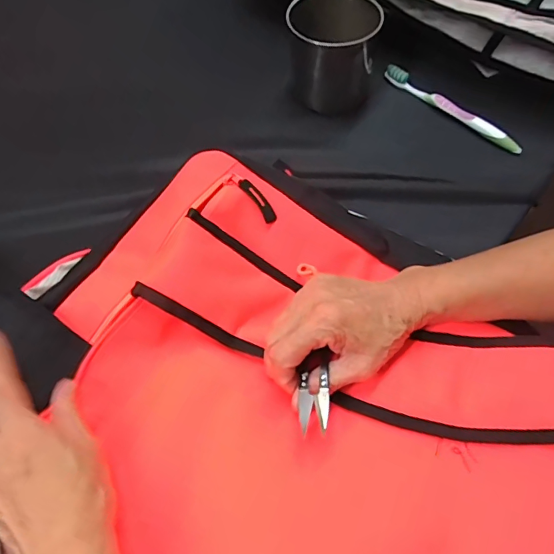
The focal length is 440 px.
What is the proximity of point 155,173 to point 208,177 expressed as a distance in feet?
0.413

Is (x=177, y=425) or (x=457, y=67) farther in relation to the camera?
(x=457, y=67)

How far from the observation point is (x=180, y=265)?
0.356 m

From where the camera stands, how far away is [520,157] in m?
0.472

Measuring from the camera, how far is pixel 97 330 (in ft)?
1.213

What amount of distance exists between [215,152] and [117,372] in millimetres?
205

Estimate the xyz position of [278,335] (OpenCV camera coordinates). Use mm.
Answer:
(1, 43, 334)

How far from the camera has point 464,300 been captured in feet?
1.094

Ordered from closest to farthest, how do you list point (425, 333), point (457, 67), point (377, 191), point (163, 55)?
point (425, 333) → point (377, 191) → point (457, 67) → point (163, 55)

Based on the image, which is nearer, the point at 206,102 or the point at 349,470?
the point at 349,470

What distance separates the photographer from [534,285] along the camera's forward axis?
32.4cm

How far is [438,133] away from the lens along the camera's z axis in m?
0.498

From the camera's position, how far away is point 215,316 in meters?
0.364

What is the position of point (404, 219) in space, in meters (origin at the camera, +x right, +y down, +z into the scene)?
(0.133, -0.061, 0.457)

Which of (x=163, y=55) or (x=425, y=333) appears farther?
(x=163, y=55)

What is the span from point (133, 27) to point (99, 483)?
833 millimetres

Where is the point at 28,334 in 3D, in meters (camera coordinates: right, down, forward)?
(-0.196, 0.045, 0.355)

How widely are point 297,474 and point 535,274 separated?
230 mm

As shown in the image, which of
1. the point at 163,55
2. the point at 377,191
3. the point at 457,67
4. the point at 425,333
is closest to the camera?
the point at 425,333

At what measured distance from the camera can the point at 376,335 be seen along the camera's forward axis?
1.071 ft

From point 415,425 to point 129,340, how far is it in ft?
0.763

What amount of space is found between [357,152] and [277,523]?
369 mm

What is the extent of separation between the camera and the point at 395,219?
1.503 feet
